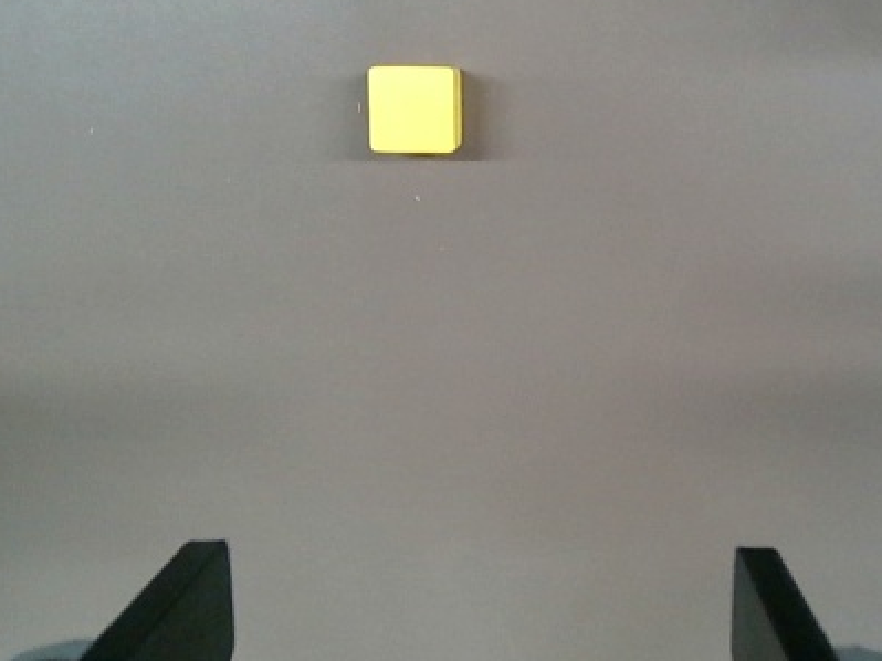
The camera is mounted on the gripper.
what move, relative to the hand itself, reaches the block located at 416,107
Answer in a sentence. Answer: I can touch the block located at 416,107 with my fingertips by moving 62 mm left, 108 mm up and 350 mm forward.
